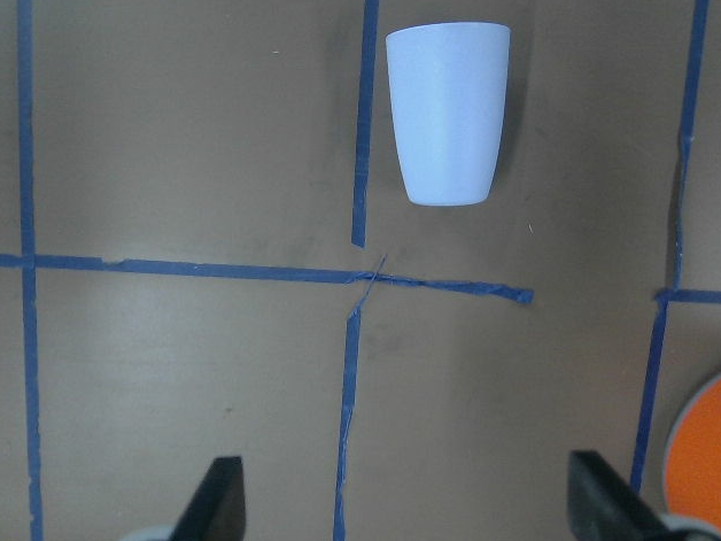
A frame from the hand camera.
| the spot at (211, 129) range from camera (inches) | 15.2 |
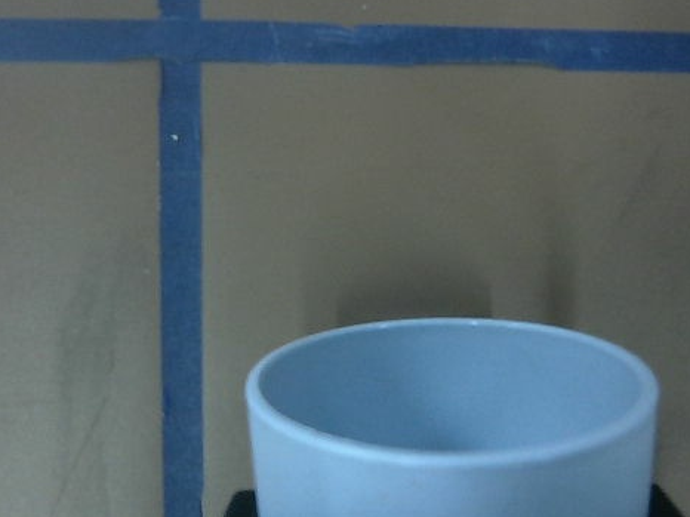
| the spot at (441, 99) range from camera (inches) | 6.6 |
